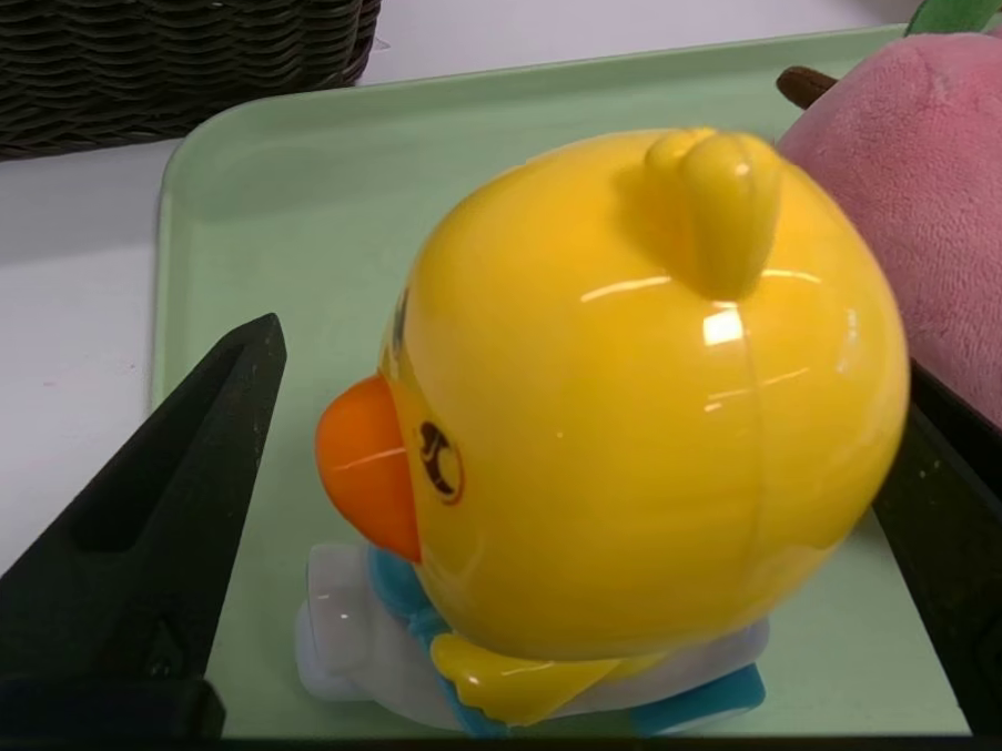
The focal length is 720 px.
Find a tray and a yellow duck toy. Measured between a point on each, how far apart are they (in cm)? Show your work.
Tray: pixel (315, 178), depth ≈ 22.9 cm
Yellow duck toy: pixel (610, 442), depth ≈ 6.0 cm
Gap in the image plane ≈ 9.2 cm
Depth gap = 22.9 − 6.0 = 16.9 cm
Straight-line distance = √(gap in the image plane² + depth gap²) = √(9.2² + 16.9²) = 19.2 cm
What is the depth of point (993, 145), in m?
0.118
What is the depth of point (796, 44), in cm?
26.3
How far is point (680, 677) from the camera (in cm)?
11.8
